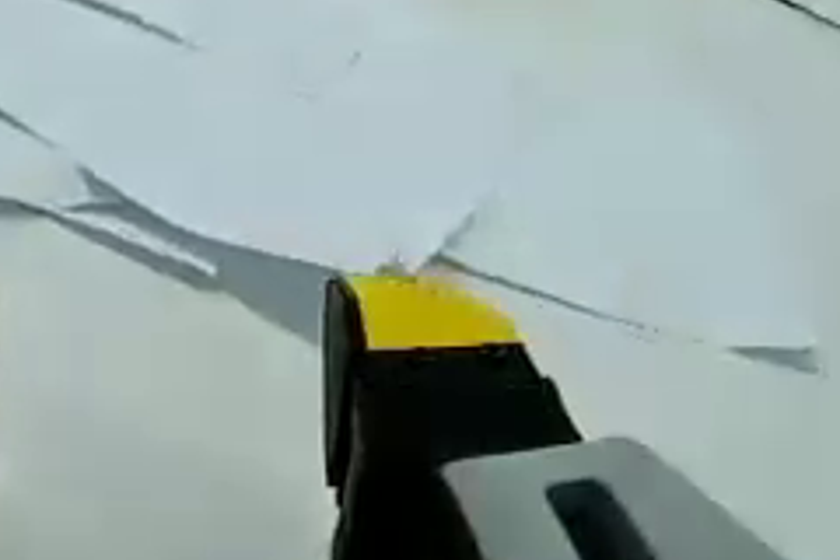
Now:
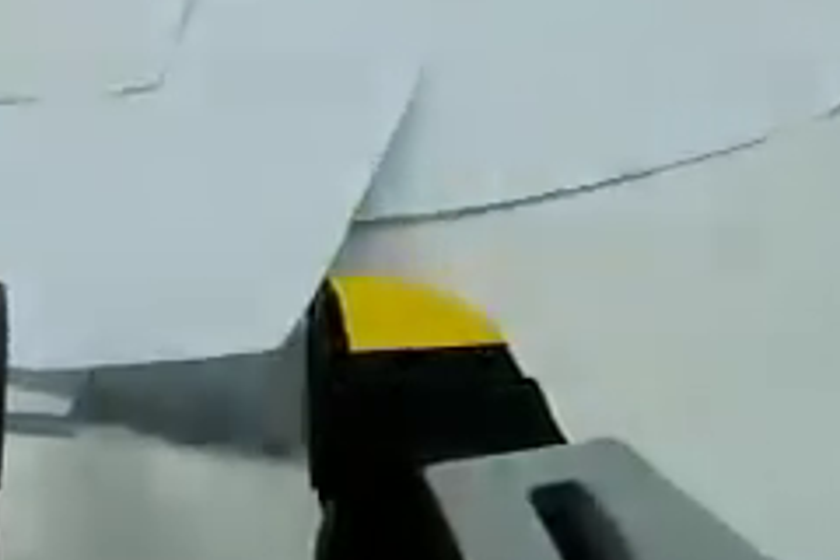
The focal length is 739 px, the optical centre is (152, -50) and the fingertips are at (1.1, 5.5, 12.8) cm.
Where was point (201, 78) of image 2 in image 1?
[339, 108]
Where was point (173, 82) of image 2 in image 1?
[321, 100]
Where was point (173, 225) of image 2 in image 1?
[296, 192]
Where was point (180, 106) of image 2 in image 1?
[318, 119]
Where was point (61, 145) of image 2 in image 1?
[225, 100]
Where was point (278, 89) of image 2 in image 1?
[396, 147]
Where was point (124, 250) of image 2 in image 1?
[255, 190]
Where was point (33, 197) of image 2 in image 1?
[188, 122]
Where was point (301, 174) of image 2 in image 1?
[387, 209]
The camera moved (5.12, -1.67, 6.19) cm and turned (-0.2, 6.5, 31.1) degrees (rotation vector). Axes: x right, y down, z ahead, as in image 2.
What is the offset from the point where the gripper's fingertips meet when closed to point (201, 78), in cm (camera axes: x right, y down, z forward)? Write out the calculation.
In image 1: (339, 108)
Lens distortion: too large to triangulate
Estimated depth ~ 21.6 cm
Right of the camera = (x - centre x) * depth / focal length = (201 - 152) * 21.6 / 739 = 1.4 cm
Down from the camera = (y - centre y) * depth / focal length = (78 - (-50)) * 21.6 / 739 = 3.7 cm
From the fingertips = (right, down, depth) - fingertips = (1.4, 3.7, 21.6) - (1.1, 5.5, 12.8) = (0.3, -1.8, 8.8) cm
Is that point where the fingertips would close? no
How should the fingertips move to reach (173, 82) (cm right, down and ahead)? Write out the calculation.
In image 1: (321, 100)
Lens distortion: too large to triangulate
Estimated depth ~ 22.0 cm
Right of the camera = (x - centre x) * depth / focal length = (173 - 152) * 22.0 / 739 = 0.6 cm
Down from the camera = (y - centre y) * depth / focal length = (82 - (-50)) * 22.0 / 739 = 3.9 cm
From the fingertips = (right, down, depth) - fingertips = (0.6, 3.9, 22.0) - (1.1, 5.5, 12.8) = (-0.5, -1.6, 9.2) cm
Is that point where the fingertips would close? no
